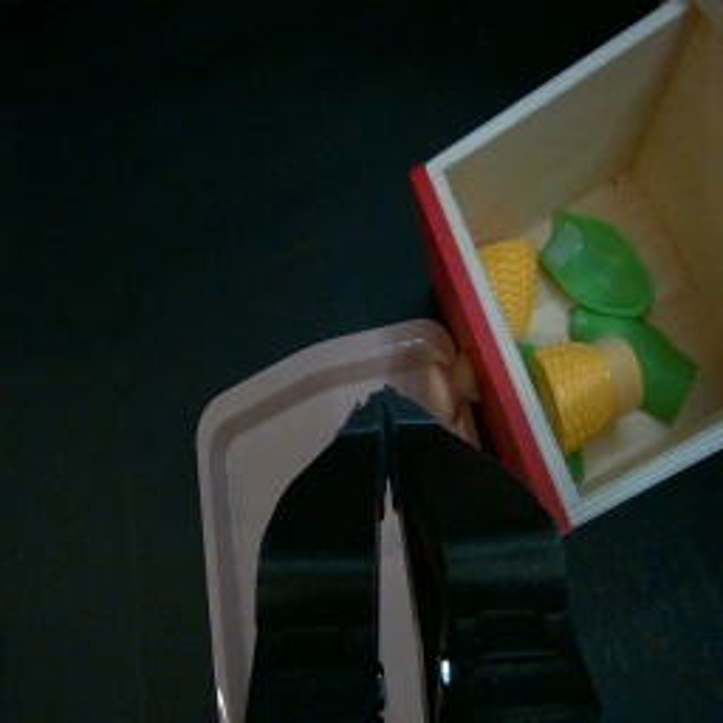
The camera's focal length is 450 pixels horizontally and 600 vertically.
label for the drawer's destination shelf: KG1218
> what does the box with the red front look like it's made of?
wood
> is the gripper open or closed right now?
closed, or nearly so
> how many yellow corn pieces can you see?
two
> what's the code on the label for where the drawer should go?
KG1218
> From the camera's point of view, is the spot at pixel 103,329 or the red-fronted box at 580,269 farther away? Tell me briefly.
Farther: the spot at pixel 103,329
